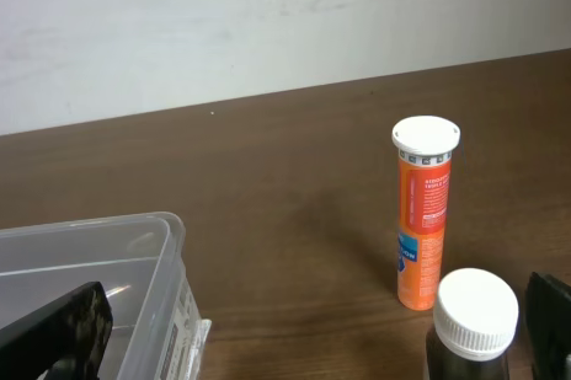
Work out how far the container at (425,135) is from the camera's viewpoint. [cm] 20.7 cm
Relative to my fingertips, how far to the side is the container at (425,135), in cm? Right: 6.4 cm
